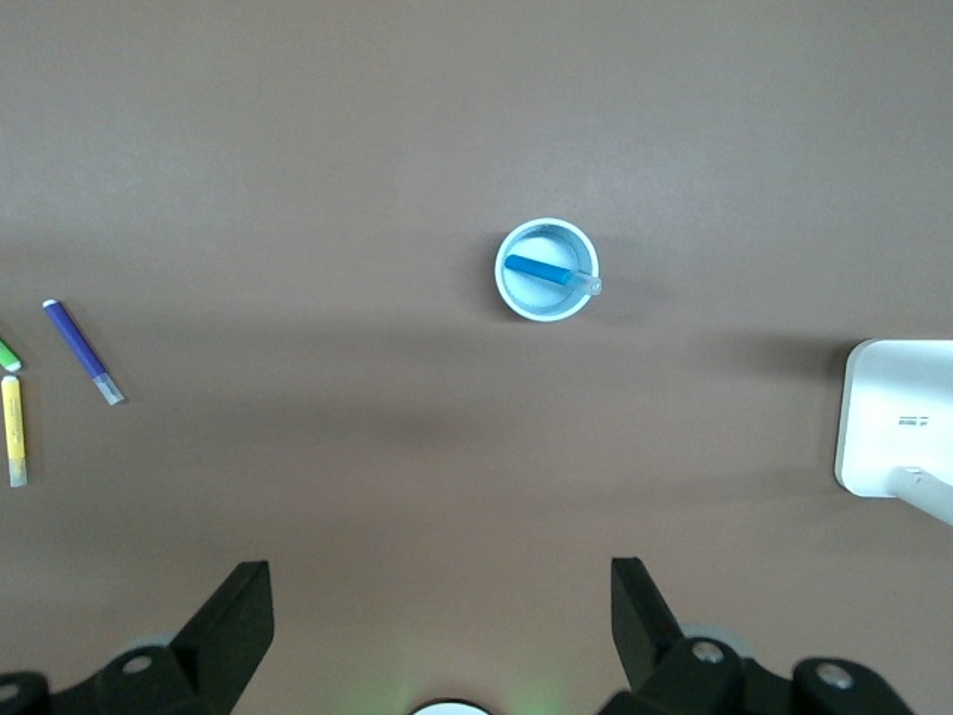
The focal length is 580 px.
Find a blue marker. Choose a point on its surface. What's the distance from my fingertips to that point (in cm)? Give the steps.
Where the fingertips would meet: at (442, 569), depth ~ 16.4 cm
Blue marker: at (54, 309), depth ~ 62.6 cm
Ahead = object depth - fingertip depth = 62.6 - 16.4 = 46.2 cm
Right of the fingertips ~ -45.6 cm
Down from the fingertips ~ -11.6 cm
Distance = sqrt(ahead**2 + right**2 + down**2) = sqrt(46.2**2 + (-45.6)**2 + (-11.6)**2) = 65.9 cm
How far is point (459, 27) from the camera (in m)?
0.560
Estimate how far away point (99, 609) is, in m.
0.709
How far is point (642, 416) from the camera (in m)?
0.624
